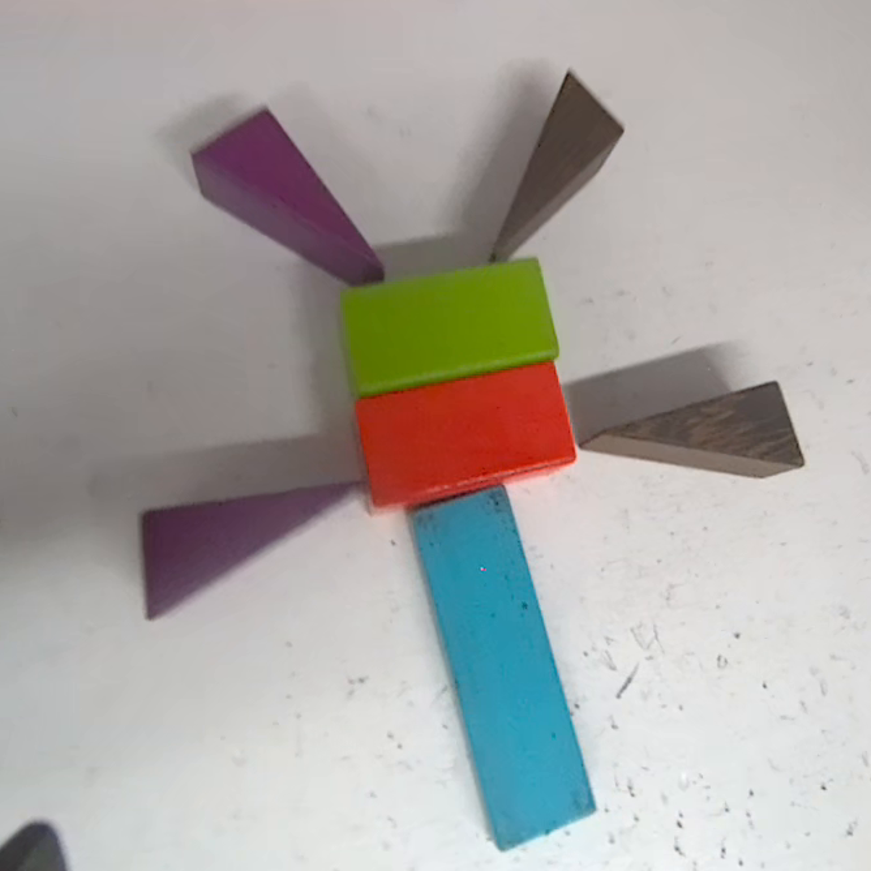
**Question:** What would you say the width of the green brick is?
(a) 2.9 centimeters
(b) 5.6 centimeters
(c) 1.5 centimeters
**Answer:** (a) 2.9 centimeters

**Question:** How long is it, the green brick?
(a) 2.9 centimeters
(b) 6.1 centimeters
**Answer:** (b) 6.1 centimeters

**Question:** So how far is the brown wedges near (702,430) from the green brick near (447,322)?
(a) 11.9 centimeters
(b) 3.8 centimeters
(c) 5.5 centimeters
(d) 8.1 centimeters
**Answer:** (d) 8.1 centimeters

